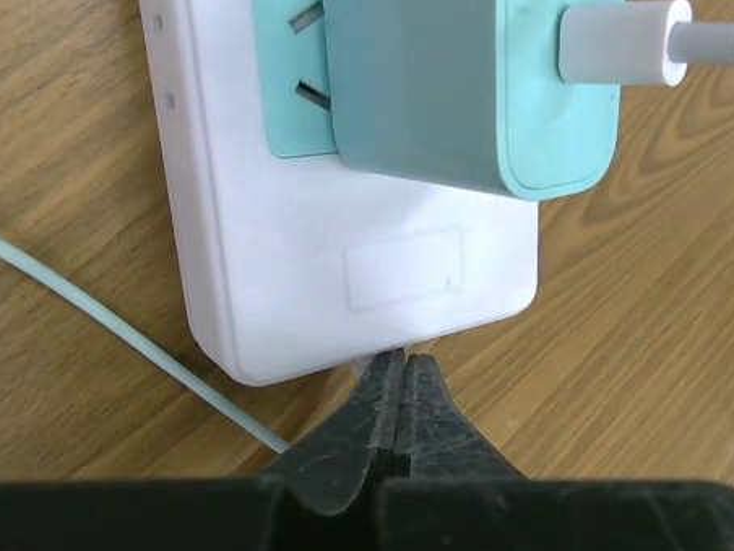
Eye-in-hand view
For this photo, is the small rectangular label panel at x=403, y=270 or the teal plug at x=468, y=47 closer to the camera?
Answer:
the teal plug
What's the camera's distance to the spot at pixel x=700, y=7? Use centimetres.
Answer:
about 20.2cm
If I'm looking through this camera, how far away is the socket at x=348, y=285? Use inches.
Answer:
about 4.9in
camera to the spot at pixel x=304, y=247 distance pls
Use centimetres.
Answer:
about 12.0cm
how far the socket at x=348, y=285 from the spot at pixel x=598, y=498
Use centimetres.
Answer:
about 9.5cm
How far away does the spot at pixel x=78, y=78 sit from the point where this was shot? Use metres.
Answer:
about 0.125m
